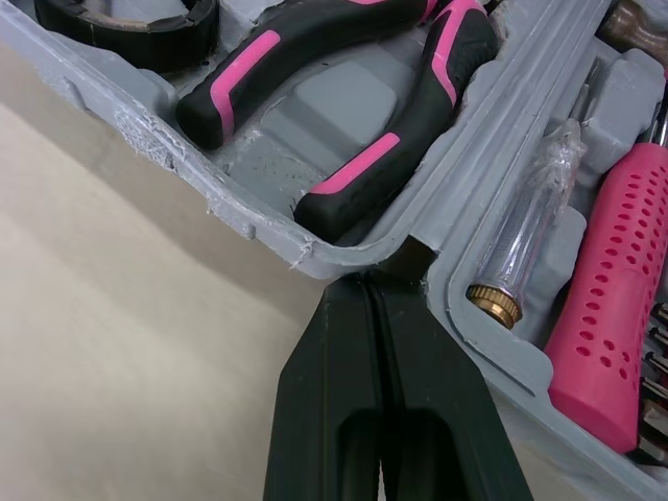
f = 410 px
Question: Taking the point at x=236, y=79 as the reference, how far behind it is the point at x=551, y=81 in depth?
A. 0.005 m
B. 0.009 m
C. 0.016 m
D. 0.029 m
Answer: D

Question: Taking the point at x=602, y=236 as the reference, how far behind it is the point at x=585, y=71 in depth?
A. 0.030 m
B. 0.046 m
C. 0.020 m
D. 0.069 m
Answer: A

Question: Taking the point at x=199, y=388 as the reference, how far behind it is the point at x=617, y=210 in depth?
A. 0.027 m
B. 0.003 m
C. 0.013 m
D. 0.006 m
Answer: A

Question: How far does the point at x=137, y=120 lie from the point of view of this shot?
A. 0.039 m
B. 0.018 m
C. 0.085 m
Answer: C

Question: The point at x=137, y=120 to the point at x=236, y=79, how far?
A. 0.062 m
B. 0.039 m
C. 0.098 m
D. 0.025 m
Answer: D

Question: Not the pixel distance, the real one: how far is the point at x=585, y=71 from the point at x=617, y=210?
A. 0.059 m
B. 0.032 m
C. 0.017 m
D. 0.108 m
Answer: A

